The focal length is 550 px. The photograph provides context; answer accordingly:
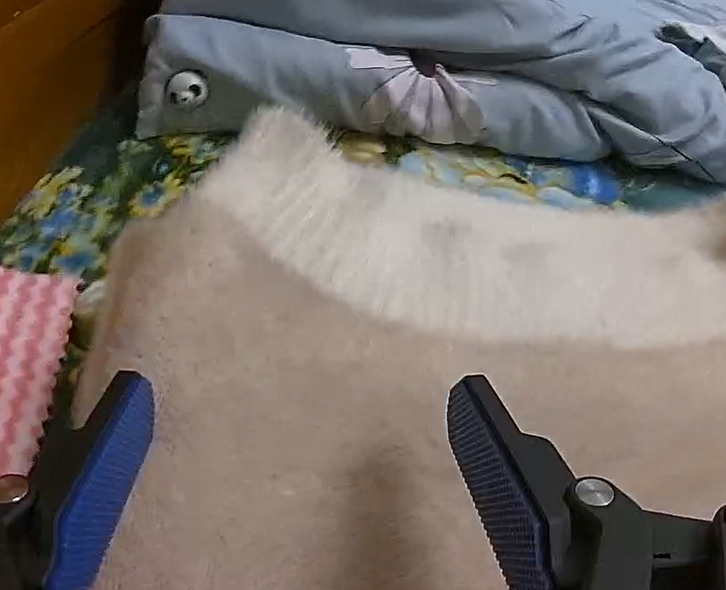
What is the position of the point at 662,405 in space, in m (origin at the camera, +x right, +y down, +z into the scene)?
(0.100, 0.039, 0.161)

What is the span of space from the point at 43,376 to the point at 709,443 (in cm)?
29.2

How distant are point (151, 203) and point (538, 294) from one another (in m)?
0.27

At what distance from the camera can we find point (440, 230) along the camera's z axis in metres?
0.20

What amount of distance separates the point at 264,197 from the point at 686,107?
1.350ft

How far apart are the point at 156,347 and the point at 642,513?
0.396 ft

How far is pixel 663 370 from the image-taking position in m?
0.17

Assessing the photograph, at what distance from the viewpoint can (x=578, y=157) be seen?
0.43 m

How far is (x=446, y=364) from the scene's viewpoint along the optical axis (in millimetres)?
162

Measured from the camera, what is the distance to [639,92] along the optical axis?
403 millimetres

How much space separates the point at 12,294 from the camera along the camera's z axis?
0.27 m

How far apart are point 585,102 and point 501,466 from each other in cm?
40.9

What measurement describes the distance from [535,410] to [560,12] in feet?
1.22

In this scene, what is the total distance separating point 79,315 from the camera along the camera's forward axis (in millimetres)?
277

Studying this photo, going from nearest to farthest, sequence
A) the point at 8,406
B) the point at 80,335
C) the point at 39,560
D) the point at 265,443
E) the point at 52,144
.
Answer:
the point at 39,560, the point at 265,443, the point at 8,406, the point at 80,335, the point at 52,144

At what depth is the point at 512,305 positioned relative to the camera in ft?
0.61

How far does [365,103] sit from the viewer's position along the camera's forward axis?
1.287 ft

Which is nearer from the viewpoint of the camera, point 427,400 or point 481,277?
point 427,400

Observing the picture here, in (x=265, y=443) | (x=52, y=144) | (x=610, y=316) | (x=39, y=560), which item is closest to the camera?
(x=39, y=560)

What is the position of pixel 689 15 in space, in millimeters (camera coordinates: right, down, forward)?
(596, -462, 751)

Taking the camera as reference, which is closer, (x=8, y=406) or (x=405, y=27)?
(x=8, y=406)

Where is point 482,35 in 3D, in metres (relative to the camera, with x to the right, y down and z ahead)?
(0.099, -0.198, 0.388)

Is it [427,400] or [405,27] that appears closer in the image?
[427,400]
